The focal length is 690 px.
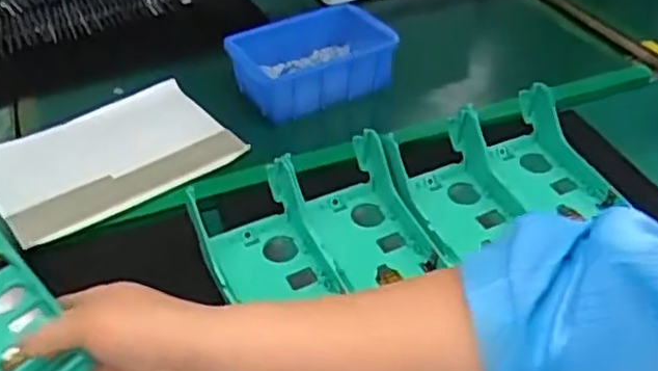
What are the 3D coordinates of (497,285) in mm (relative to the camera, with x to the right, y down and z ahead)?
(80, 47, 328)

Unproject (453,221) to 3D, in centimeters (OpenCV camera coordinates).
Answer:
(9.6, 2.8, 53.6)

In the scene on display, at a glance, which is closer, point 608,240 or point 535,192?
point 608,240

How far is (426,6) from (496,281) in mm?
594

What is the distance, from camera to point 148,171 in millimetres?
591

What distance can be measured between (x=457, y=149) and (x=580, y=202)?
10.7 centimetres

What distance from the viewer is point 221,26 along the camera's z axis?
2.526 ft

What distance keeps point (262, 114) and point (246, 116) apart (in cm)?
1.5

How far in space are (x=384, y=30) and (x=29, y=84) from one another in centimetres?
36.6

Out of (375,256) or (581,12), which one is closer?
(375,256)

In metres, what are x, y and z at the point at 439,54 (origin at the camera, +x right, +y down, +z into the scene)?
(0.138, -0.164, 0.857)

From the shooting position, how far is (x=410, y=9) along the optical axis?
84.6 centimetres

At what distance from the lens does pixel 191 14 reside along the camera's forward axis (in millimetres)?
791

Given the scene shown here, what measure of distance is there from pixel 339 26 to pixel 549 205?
28.5cm

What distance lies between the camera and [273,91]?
0.602 m

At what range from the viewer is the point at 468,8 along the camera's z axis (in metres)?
0.839

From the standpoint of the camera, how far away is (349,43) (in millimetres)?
704

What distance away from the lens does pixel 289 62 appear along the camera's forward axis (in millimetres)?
694

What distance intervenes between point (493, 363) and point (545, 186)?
279mm

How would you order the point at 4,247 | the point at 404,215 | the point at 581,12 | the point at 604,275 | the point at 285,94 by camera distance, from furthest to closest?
the point at 581,12 → the point at 285,94 → the point at 404,215 → the point at 4,247 → the point at 604,275

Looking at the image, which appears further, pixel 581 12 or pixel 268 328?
pixel 581 12

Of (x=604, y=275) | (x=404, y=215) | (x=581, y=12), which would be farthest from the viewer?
(x=581, y=12)

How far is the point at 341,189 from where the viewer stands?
1.852ft
